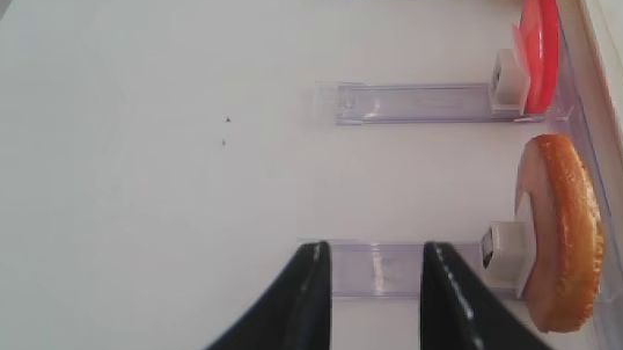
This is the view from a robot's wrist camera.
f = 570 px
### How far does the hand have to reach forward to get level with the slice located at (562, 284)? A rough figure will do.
approximately 10 centimetres

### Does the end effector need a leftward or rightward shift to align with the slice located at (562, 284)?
right

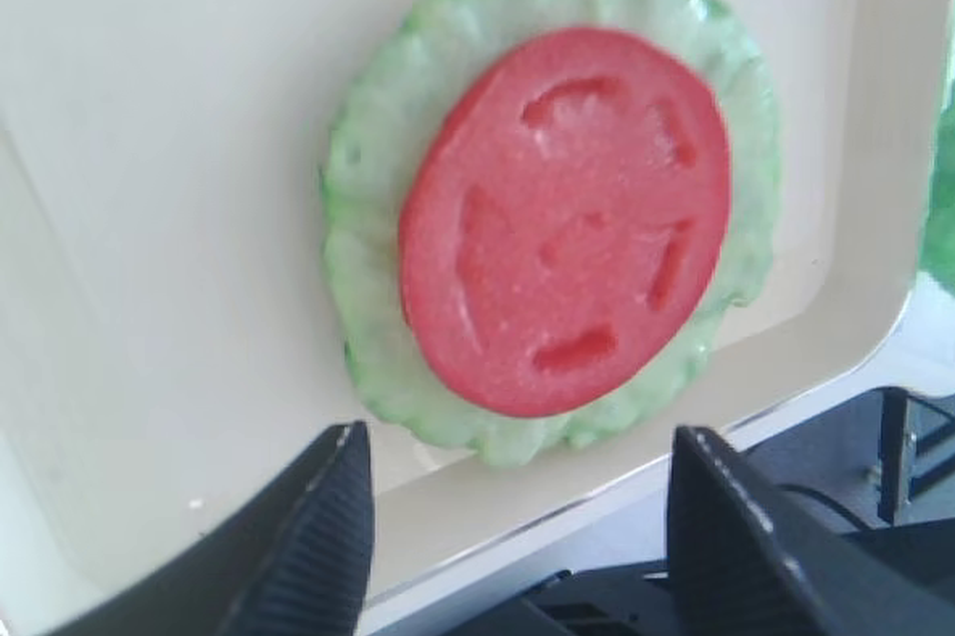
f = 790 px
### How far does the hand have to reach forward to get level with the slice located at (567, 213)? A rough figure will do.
approximately 6 centimetres

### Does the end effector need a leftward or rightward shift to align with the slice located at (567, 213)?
right

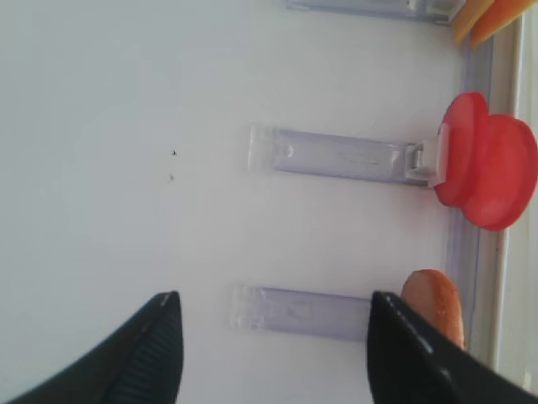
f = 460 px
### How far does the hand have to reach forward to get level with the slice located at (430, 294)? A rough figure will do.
approximately 14 centimetres

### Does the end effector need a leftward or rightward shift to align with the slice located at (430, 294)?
right

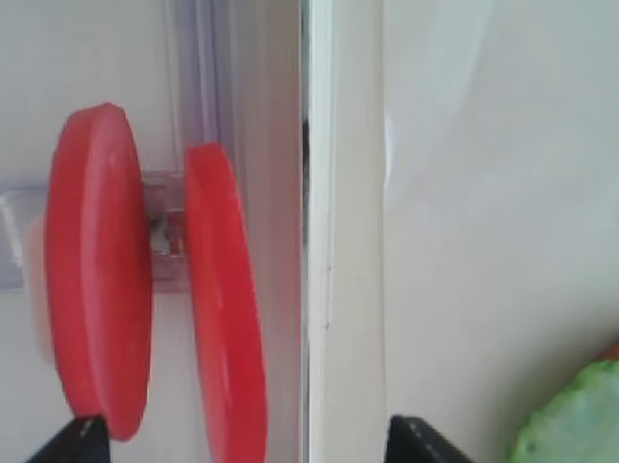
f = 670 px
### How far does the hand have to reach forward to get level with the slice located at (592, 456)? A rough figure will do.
approximately 8 centimetres

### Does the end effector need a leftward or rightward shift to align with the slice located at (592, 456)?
right

